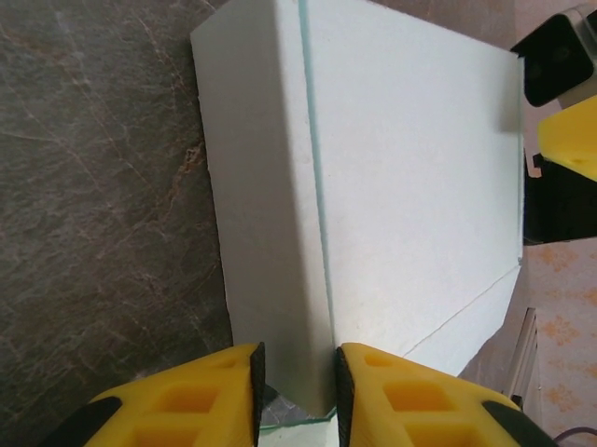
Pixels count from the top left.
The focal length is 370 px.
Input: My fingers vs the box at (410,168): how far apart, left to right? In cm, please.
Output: Something like 3.5 centimeters to the right.
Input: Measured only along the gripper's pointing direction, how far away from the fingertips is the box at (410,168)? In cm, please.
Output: Something like 4.2 centimeters.
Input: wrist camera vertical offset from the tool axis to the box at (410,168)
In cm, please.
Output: Jog 3.8 centimeters up.
